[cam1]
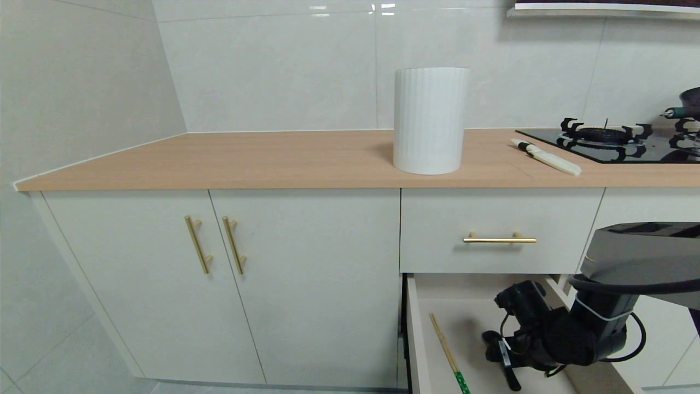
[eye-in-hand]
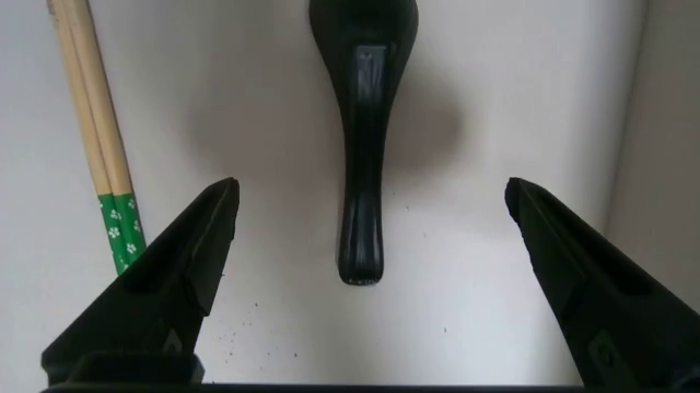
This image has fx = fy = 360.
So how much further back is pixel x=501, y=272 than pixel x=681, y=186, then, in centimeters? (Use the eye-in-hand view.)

~5cm

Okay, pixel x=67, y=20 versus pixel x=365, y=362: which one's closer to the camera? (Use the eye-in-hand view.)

Pixel x=67, y=20

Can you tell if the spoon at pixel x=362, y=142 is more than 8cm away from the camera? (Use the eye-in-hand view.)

Yes

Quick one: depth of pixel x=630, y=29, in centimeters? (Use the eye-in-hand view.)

~16cm

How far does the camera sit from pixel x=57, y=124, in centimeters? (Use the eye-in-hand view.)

~16cm

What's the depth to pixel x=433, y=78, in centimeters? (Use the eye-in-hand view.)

~16cm

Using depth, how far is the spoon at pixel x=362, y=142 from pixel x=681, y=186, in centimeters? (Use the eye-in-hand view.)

~13cm

